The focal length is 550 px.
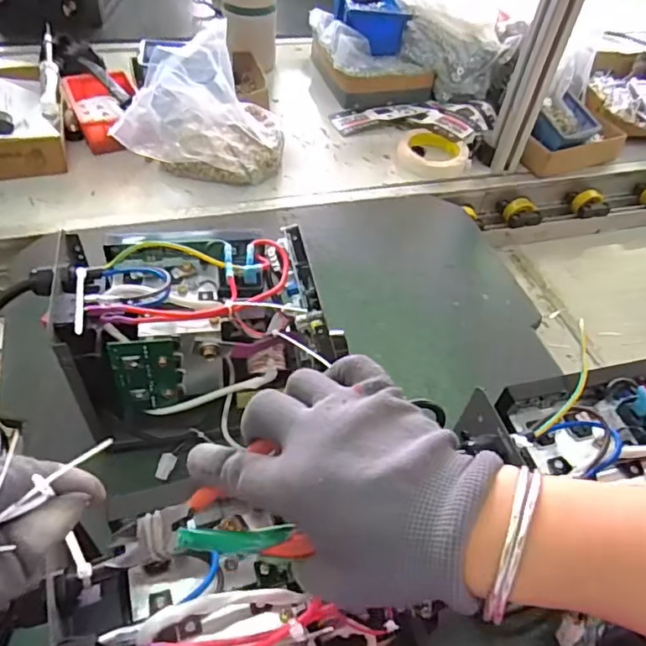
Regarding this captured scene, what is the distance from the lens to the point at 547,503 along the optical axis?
0.217m

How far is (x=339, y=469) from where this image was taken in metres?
0.226

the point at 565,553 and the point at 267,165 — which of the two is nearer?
the point at 565,553

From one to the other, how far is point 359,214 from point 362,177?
0.295 feet

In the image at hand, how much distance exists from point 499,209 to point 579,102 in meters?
0.217

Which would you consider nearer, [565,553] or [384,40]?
[565,553]

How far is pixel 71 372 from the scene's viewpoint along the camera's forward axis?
39.1 centimetres

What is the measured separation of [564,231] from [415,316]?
0.395 m

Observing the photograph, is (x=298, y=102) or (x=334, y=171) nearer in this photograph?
(x=334, y=171)

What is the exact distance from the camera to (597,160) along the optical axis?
0.874 m

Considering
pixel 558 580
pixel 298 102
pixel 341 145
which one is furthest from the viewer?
pixel 298 102

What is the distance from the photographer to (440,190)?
813 mm

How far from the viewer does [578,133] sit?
0.841m

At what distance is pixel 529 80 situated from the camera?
2.417 feet

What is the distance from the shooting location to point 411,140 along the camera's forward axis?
33.42 inches

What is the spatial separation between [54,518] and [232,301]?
0.705 ft

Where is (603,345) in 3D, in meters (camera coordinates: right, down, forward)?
(0.376, 0.030, 0.734)

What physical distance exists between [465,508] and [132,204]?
0.646 metres

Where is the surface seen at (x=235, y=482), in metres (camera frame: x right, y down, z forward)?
(-0.040, 0.073, 0.251)

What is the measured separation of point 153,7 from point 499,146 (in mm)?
801

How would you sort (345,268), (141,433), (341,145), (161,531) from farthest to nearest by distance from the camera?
(341,145)
(345,268)
(141,433)
(161,531)

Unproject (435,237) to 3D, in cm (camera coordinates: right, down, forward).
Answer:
(14.9, -11.3, 72.8)

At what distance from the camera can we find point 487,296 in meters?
0.666
